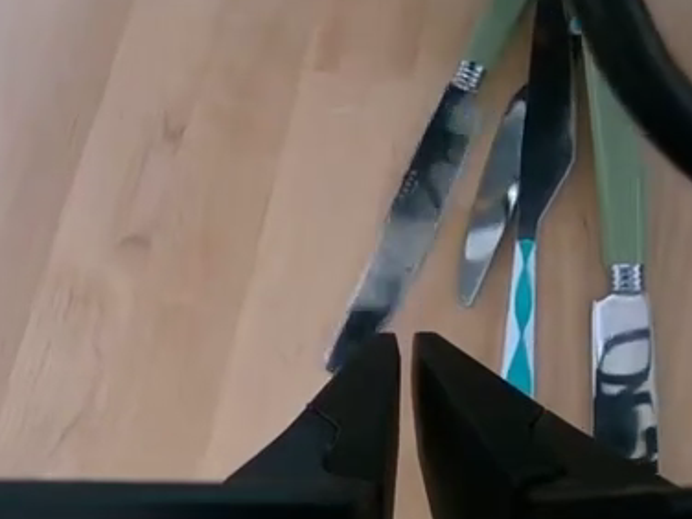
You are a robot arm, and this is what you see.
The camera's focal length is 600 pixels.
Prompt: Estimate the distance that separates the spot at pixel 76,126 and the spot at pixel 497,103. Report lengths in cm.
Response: 18.5 cm

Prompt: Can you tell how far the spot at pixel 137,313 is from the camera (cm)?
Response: 23.5 cm

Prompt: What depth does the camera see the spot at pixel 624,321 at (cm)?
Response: 18.7 cm

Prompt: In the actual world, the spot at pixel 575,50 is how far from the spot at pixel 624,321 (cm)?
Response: 10.2 cm

